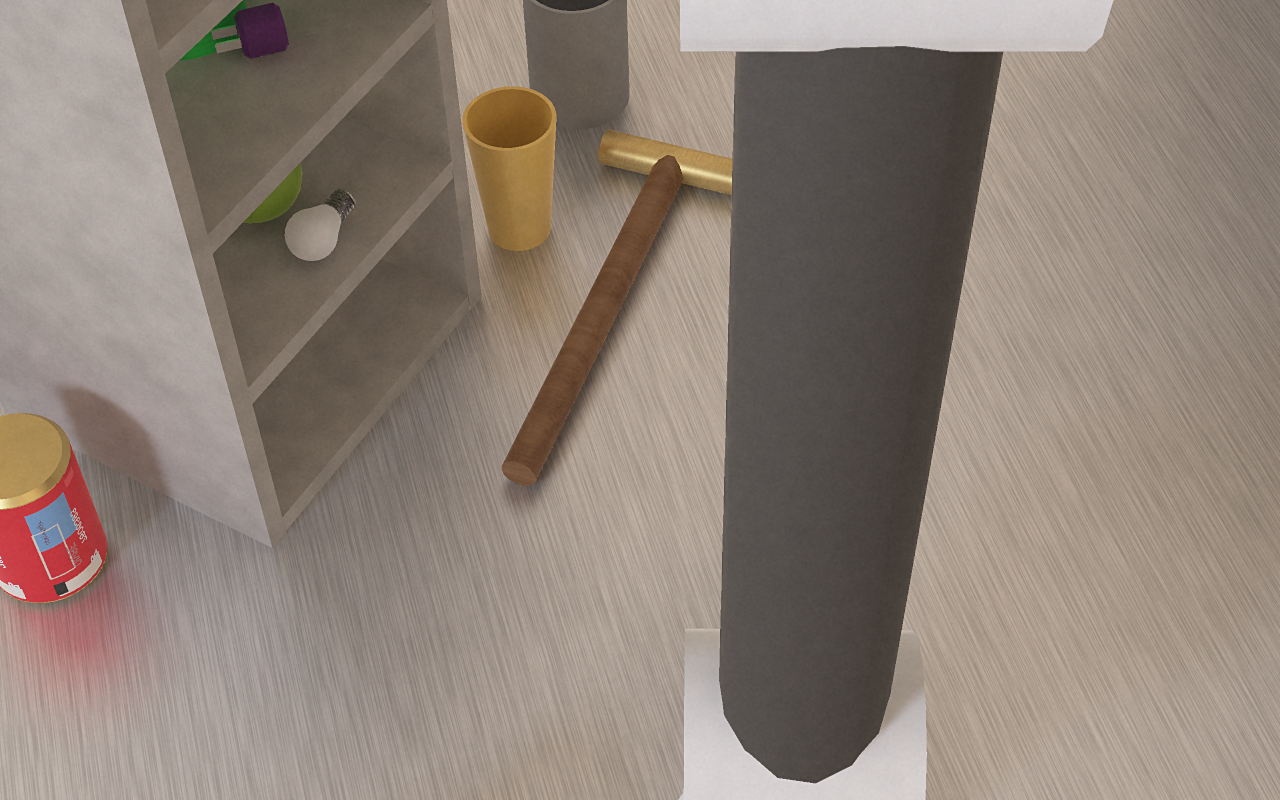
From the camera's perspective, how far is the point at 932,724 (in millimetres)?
1229

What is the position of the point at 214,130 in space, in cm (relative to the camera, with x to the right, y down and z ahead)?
(-24.5, -15.5, 116.5)

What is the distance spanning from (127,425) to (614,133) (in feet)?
1.439

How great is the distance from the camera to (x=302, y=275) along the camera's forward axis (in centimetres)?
127.2

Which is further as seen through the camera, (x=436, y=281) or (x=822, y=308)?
(x=436, y=281)

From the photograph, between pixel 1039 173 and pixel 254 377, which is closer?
pixel 254 377

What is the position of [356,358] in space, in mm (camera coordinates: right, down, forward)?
(-197, -29, 1402)

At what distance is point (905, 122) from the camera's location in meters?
0.609

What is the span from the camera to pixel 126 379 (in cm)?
125.6

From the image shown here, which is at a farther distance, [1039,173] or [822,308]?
[1039,173]

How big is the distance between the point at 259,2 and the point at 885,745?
59.7 cm

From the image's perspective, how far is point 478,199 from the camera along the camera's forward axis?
59.81 inches

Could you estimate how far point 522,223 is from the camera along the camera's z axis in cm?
145.9

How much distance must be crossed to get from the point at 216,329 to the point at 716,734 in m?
0.385

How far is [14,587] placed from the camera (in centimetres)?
128.1

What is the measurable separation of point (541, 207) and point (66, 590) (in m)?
0.427

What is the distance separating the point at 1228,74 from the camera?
159.2 cm

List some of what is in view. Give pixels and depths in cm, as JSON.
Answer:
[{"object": "plug", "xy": [255, 32], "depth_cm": 118.4}, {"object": "bulb", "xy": [318, 227], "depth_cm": 125.7}]
